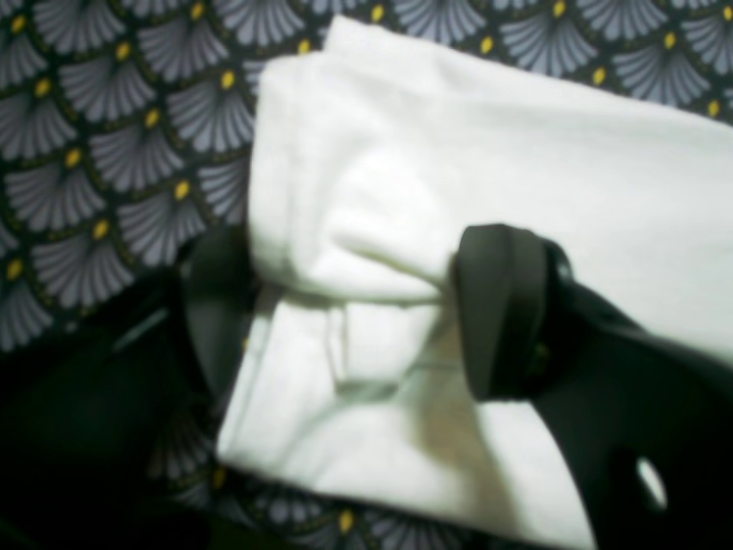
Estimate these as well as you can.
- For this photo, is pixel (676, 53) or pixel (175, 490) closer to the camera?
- pixel (175, 490)
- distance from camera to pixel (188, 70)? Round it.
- ~14 cm
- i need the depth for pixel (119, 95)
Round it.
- ~14 cm
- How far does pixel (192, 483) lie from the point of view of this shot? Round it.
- ~12 cm
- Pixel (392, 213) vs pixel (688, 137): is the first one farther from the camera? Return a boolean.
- false
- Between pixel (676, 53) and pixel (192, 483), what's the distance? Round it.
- ~21 cm
